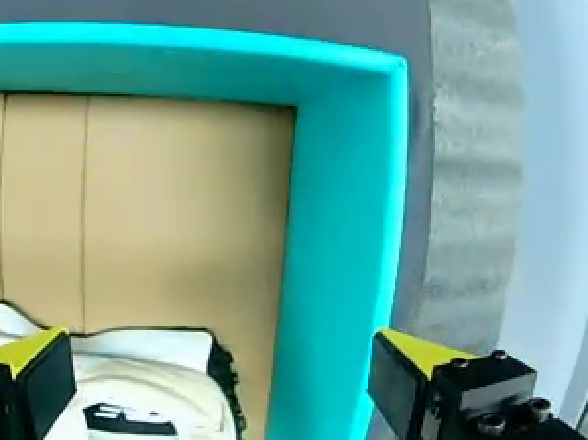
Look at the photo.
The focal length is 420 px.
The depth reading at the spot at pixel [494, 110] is 36.0 centimetres.
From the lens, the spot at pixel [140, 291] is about 27.5 centimetres away.
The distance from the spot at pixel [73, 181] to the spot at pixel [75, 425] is 16.0 centimetres.
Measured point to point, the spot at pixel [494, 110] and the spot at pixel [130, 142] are 32.6 centimetres apart.
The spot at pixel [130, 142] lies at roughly 26.0 centimetres from the camera.
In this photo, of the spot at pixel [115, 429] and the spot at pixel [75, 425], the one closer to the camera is the spot at pixel [75, 425].
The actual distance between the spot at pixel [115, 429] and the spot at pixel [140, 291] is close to 10.2 centimetres.
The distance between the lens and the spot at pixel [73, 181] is 25.2 centimetres.
